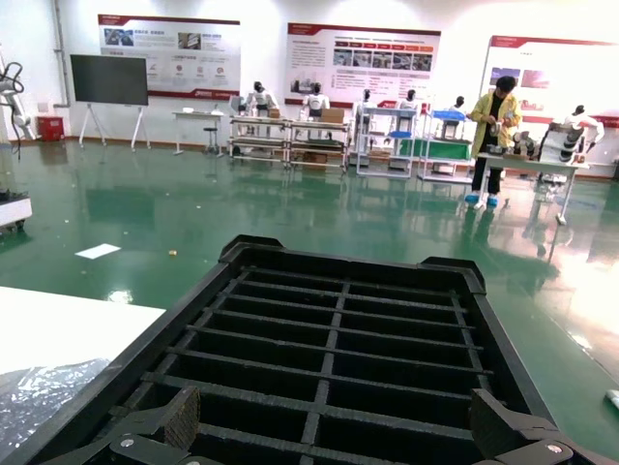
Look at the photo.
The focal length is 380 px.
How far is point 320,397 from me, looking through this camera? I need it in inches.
12.7 inches

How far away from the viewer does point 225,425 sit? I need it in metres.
0.312 metres

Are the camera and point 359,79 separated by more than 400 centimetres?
yes

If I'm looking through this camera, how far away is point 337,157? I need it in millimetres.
6122 millimetres

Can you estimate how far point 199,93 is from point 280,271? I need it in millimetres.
6635 millimetres

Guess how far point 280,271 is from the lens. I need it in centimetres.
54.5 centimetres

